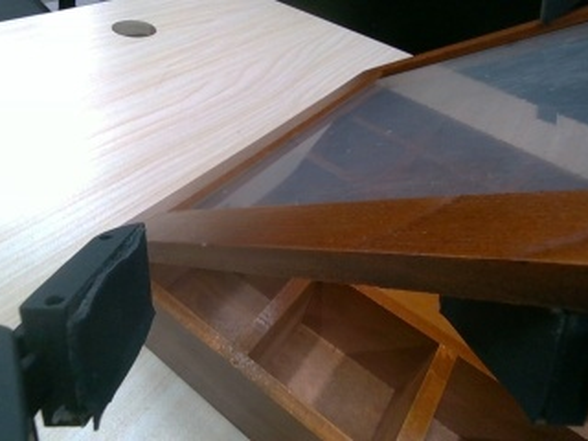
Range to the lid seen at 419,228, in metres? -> The camera is 0.079 m from the lid seen at 419,228.
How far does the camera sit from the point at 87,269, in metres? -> That's 0.071 m.
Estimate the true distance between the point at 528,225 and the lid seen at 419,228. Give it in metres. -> That's roughly 0.018 m.
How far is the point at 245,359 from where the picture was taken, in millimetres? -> 143 mm or so.
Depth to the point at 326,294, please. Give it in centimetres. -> The point at 326,294 sits about 19.2 cm away.
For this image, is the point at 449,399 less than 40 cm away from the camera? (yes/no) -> yes
